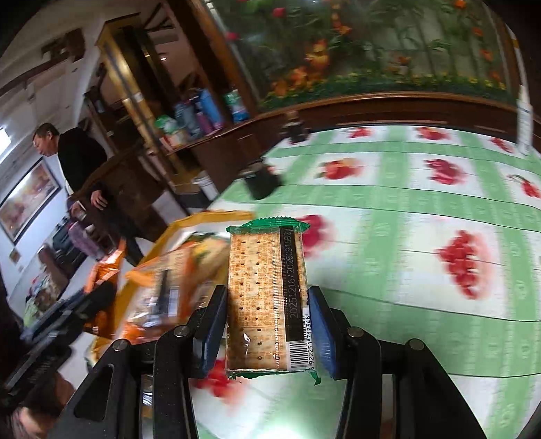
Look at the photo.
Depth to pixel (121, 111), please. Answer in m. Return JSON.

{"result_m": 2.97}

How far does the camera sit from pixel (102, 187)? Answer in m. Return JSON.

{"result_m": 0.73}

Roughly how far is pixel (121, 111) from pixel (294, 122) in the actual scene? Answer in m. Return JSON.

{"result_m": 4.22}

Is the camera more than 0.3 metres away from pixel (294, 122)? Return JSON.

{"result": true}

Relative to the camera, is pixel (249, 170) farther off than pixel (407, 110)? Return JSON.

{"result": false}

